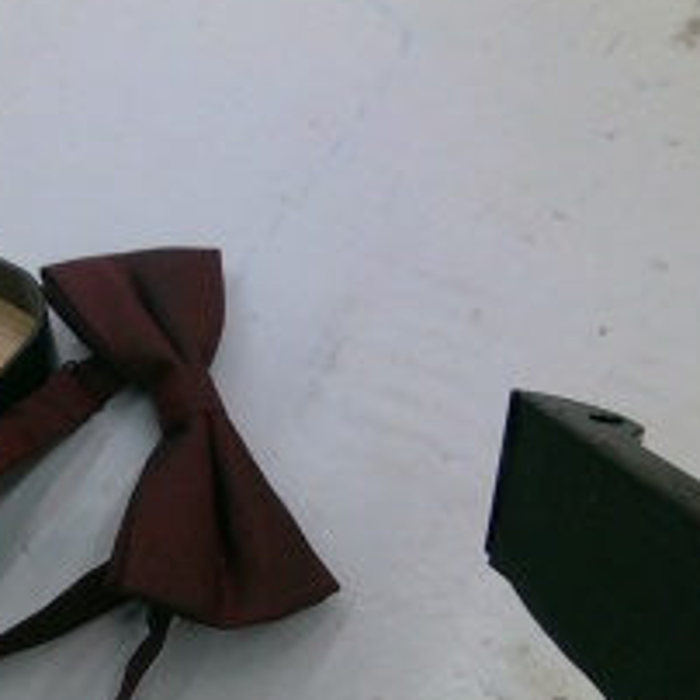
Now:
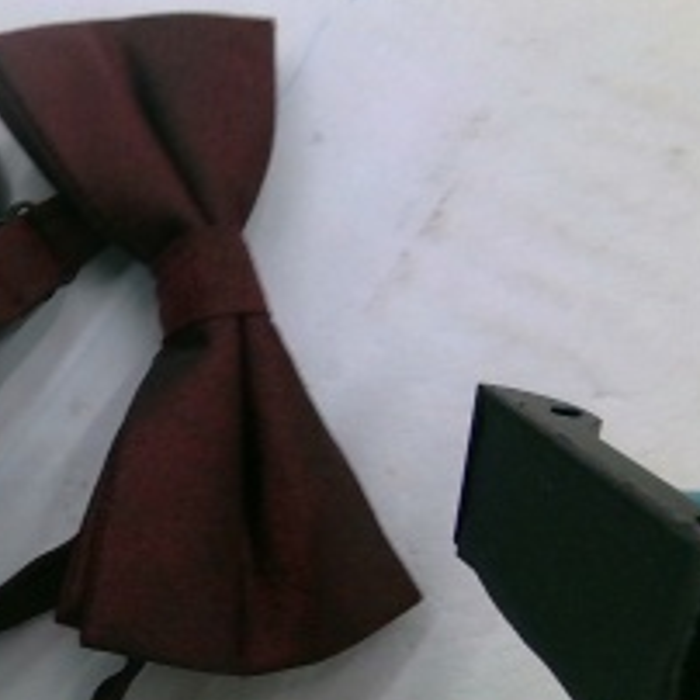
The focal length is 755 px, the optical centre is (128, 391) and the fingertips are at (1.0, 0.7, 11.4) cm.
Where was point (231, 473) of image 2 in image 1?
[207, 503]
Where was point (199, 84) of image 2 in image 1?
[176, 286]
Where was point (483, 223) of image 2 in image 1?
[362, 360]
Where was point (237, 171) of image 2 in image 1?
[202, 334]
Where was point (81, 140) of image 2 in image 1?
[106, 320]
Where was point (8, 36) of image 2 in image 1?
[60, 265]
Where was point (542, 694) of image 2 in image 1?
[430, 652]
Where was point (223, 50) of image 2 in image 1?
[190, 267]
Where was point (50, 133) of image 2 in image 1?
[87, 317]
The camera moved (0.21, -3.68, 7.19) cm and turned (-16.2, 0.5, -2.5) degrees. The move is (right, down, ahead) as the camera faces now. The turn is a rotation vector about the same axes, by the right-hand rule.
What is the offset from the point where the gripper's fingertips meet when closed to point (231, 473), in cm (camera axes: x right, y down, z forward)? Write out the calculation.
In image 1: (207, 503)
Lens distortion: small
With the camera's turn undone = (207, 503) rotated by (16.2, -0.5, 2.5) degrees = (200, 291)
Parallax in y = 291 - 473 = -182 px
Pixels from centre = 291 - 391 = -100 px
Depth = (focal length × move down - pixels from centre × move ahead) / parallax = (755 × (-3.68) - (-100) × 7.19) / (-182) = (-2778.4 - (-719)) / (-182) = -2059.4 / (-182) = 11.3 cm
Right of the camera = (x - centre x) × depth / focal length = (231 - 128) × 11.3 / 755 = 1.5 cm
Down from the camera = (y - centre y) × depth / focal length = (473 - 391) × 11.3 / 755 = 1.2 cm
Offset = (right, down, depth) - fingertips = (1.5, 1.2, 11.3) - (1.0, 0.7, 11.4) = (0.5, 0.5, -0.1) cm
Would the fingertips close on that exact spot? yes
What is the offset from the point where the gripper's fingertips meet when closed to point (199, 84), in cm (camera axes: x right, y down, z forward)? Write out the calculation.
In image 1: (176, 286)
Lens distortion: small
With the camera's turn undone = (176, 286) rotated by (16.2, -0.5, 2.5) degrees = (183, 56)
Parallax in y = 56 - 84 = -28 px
Pixels from centre = 56 - 391 = -335 px
Depth = (focal length × move down - pixels from centre × move ahead) / parallax = (755 × (-3.68) - (-335) × 7.19) / (-28) = (-2778.4 - (-2408.65)) / (-28) = -369.75 / (-28) = 13.2 cm
Right of the camera = (x - centre x) × depth / focal length = (199 - 128) × 13.2 / 755 = 1.2 cm
Down from the camera = (y - centre y) × depth / focal length = (84 - 391) × 13.2 / 755 = -5.4 cm
Offset = (right, down, depth) - fingertips = (1.2, -5.4, 13.2) - (1.0, 0.7, 11.4) = (0.2, -6.1, 1.8) cm
Would the fingertips close on that exact spot? no
